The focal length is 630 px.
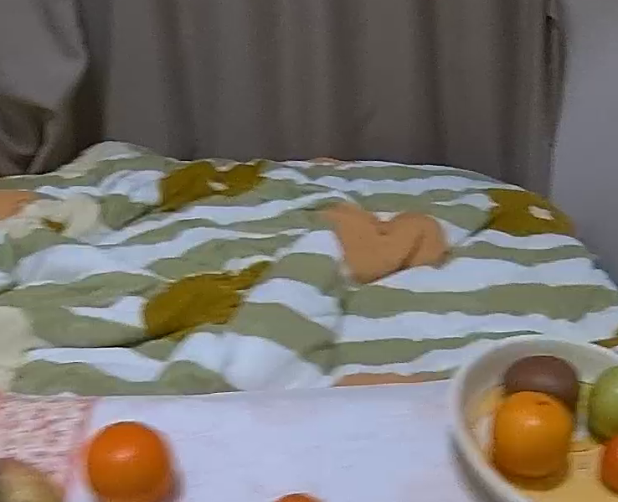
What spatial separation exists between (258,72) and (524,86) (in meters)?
0.64

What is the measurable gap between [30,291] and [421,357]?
61.2cm

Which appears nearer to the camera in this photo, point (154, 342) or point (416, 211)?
point (154, 342)

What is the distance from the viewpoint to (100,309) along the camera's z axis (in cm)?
85.3

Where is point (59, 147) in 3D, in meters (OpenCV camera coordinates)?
(-0.575, -0.265, 1.399)

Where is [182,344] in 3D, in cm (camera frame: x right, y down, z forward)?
(-15.6, 11.4, 75.6)

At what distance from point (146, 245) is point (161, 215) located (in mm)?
135

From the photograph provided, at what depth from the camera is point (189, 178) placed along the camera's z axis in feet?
4.18

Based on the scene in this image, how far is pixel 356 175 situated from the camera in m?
1.35

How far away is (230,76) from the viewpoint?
1.46 m

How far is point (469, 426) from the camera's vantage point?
0.42 metres

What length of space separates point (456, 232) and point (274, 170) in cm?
41.6

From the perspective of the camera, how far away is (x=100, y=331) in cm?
81.4

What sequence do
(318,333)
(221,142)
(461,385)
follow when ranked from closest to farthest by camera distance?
(461,385)
(318,333)
(221,142)

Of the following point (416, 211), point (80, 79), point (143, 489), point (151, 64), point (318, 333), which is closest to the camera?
point (143, 489)

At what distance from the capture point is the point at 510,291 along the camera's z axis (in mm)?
941

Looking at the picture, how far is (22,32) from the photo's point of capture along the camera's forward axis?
47.49 inches

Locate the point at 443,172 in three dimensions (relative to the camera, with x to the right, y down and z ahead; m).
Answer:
(0.303, -0.184, 1.389)

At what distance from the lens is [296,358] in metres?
0.75

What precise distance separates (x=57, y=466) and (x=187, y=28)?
122.8cm

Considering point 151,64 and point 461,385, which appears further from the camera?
point 151,64

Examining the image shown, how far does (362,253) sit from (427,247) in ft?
0.41

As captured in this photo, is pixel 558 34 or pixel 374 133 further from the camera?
pixel 374 133
